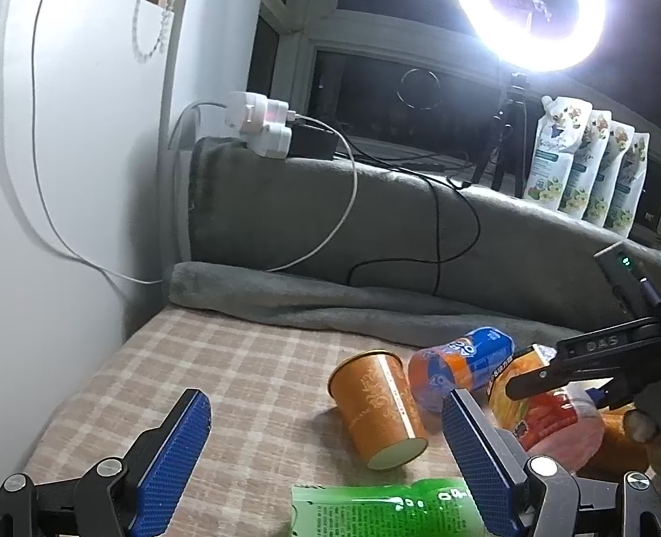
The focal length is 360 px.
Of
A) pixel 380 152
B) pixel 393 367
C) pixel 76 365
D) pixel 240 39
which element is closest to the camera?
pixel 393 367

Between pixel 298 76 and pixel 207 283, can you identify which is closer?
pixel 207 283

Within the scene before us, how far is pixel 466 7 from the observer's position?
0.399m

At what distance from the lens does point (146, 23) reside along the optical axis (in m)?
0.317

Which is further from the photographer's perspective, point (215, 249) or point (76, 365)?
point (215, 249)

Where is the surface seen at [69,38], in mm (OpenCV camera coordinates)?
(-233, -217, 214)

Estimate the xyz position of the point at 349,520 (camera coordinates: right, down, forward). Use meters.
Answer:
(0.011, 0.137, 0.162)

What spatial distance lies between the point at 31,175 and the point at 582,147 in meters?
0.808

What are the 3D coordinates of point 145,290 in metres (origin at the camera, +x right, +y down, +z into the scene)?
(-0.264, 0.027, 0.470)

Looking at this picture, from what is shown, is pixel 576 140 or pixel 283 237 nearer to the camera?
pixel 283 237

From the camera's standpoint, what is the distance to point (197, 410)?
10.3 cm

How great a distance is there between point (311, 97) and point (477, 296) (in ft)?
3.113

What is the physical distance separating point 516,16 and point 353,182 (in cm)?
39.3

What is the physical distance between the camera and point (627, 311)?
7.52 inches

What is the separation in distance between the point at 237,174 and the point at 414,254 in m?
0.246

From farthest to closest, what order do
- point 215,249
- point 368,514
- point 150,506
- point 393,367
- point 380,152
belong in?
1. point 380,152
2. point 215,249
3. point 393,367
4. point 368,514
5. point 150,506

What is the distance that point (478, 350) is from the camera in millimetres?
343

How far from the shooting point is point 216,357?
363 mm

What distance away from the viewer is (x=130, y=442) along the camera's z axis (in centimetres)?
23.8

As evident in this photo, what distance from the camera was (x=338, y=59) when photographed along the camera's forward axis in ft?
3.508

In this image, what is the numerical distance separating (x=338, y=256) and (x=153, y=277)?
0.273 metres

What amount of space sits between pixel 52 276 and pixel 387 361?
32.9 cm

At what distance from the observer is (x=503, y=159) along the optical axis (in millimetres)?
482
